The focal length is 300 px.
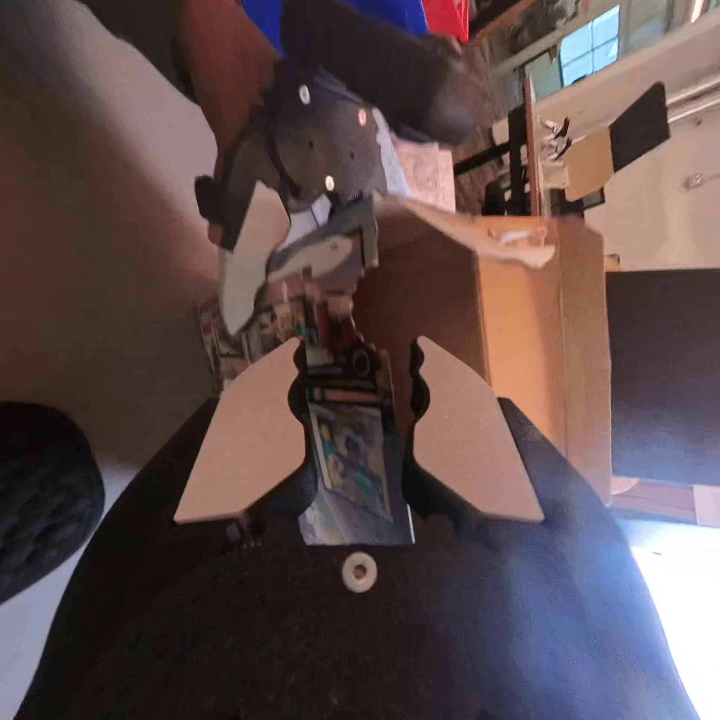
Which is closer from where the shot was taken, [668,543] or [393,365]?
[393,365]

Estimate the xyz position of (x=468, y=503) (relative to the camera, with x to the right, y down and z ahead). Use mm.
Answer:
(23, 30, 64)

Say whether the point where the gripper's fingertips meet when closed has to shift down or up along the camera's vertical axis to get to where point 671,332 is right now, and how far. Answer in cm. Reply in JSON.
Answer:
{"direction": "up", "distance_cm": 2.8}

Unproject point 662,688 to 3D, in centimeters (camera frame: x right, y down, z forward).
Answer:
(4.1, 4.5, 4.1)

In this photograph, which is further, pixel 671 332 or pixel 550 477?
pixel 671 332

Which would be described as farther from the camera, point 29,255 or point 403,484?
point 29,255

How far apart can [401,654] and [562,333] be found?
0.216 m

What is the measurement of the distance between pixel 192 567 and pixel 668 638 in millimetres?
713

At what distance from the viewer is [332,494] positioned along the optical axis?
17.4 centimetres

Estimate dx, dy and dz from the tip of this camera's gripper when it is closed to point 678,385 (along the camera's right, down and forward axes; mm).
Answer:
(412, 41, 246)

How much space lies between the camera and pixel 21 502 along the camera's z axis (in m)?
0.197

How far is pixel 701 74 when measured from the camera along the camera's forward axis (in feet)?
11.512

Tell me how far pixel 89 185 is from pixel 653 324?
0.648 meters

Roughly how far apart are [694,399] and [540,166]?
2021 millimetres

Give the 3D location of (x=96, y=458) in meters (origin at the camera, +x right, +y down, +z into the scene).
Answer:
(-0.211, 0.079, 0.243)

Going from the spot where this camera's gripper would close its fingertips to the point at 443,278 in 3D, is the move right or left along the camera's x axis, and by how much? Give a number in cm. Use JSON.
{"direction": "right", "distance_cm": 4.5}

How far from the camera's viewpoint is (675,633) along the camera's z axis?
0.431m

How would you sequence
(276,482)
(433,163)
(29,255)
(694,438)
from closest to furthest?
(276,482) < (29,255) < (694,438) < (433,163)

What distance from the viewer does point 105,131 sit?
0.853 ft

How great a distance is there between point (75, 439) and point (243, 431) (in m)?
0.232

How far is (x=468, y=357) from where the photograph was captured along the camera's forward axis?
17.0 centimetres

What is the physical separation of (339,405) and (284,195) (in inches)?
5.18

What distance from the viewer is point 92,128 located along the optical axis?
25.3 centimetres

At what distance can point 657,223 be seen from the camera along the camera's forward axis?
11.974 feet

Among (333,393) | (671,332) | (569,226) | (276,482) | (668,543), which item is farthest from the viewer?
(668,543)

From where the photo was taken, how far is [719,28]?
122.91 inches

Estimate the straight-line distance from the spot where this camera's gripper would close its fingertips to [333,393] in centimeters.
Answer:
3.1
